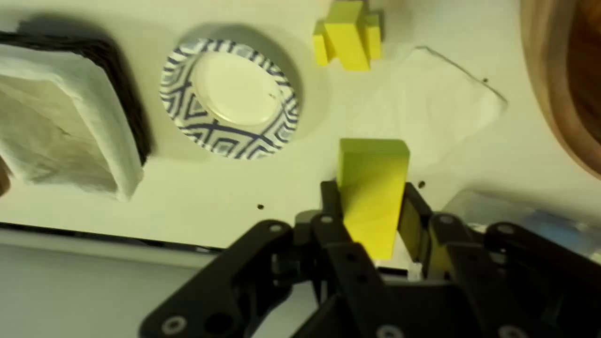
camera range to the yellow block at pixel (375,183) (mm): 151
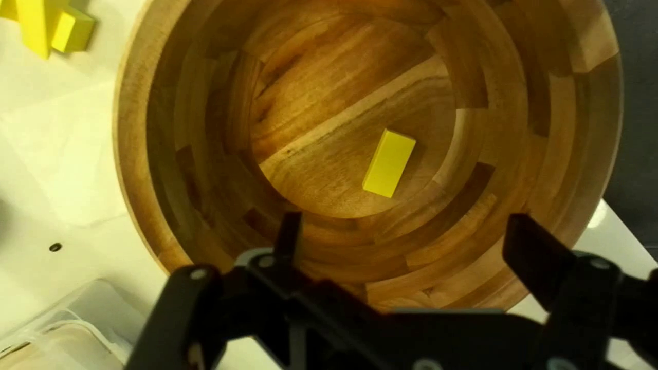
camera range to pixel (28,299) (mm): 420
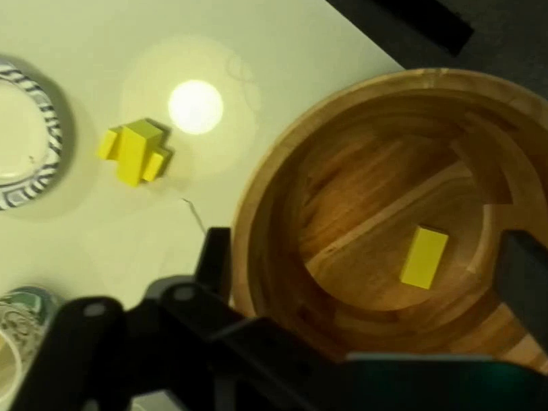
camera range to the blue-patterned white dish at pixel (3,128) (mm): 501
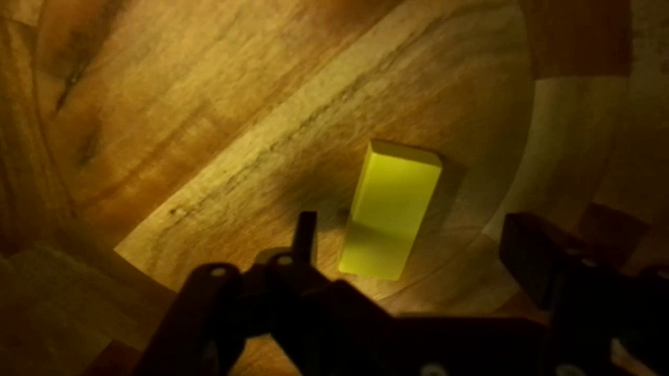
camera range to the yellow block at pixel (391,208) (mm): 157
